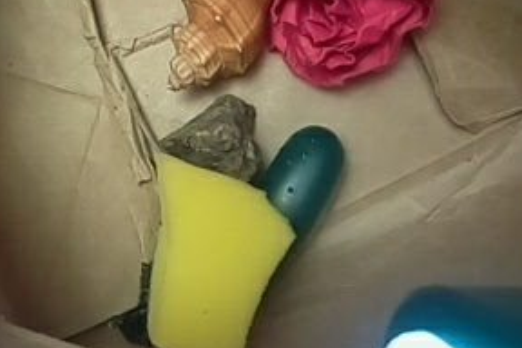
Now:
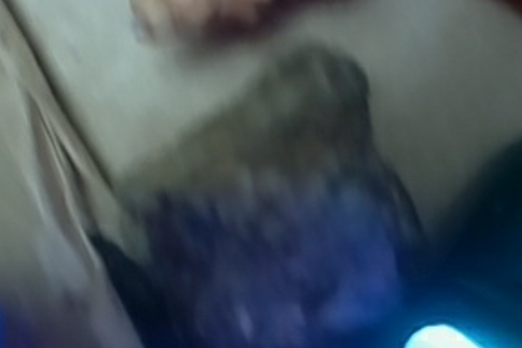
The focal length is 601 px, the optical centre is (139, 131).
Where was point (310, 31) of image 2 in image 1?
[234, 89]
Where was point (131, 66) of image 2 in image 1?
[168, 100]
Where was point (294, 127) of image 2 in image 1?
[215, 117]
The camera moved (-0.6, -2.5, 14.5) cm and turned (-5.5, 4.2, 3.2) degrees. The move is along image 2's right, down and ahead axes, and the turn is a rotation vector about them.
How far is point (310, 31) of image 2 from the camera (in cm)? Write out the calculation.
In image 1: (234, 89)
Lens distortion: small
Corrected for the turn = (234, 89) rotated by (5.5, -4.2, -3.2) degrees = (186, 27)
Parallax in x = 186 − 310 = -124 px
Pixels from centre = 186 − 139 = 47 px
Depth = (focal length × move right − pixels from centre × move ahead) ÷ parallax = (601 × (-0.6) − 47 × 14.5) ÷ (-124) = (-360.6 − 681.5) ÷ (-124) = -1042.1 ÷ (-124) = 8.4 cm
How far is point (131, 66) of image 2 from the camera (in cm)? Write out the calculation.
In image 1: (168, 100)
Lens distortion: small
Corrected for the turn = (168, 100) rotated by (5.5, -4.2, -3.2) degrees = (121, 41)
Parallax in y = 41 − 66 = -25 px
Pixels from centre = 41 − 131 = -90 px
Depth = (focal length × move down − pixels from centre × move ahead) ÷ parallax = (601 × (-2.5) − (-90) × 14.5) ÷ (-25) = (-1502.5 − (-1305)) ÷ (-25) = -197.5 ÷ (-25) = 7.9 cm
